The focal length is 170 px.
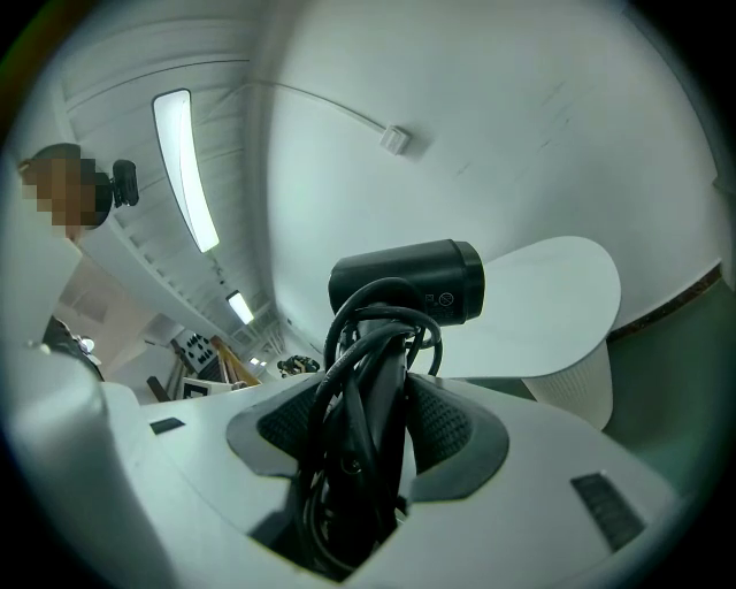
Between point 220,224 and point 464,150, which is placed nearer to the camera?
point 464,150

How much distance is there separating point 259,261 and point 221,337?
68.18 inches

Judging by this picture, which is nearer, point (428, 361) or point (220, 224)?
point (428, 361)

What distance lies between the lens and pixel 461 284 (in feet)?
0.398

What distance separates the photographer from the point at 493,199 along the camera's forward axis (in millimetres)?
488

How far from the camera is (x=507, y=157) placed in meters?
0.376

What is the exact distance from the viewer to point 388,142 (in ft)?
1.730

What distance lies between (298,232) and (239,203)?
836 mm

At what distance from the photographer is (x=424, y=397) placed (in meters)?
0.084

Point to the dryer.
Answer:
(409, 282)

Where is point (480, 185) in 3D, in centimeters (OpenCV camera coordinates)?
(38.7, -36.7, 48.9)

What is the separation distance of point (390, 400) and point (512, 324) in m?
0.372

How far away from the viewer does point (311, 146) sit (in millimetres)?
740

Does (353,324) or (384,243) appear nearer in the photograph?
(353,324)

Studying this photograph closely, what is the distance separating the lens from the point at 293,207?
3.750 ft

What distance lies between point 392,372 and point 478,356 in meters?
0.340

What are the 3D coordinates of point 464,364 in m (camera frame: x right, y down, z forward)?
(0.219, 0.168, 0.354)

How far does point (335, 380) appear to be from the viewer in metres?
0.087
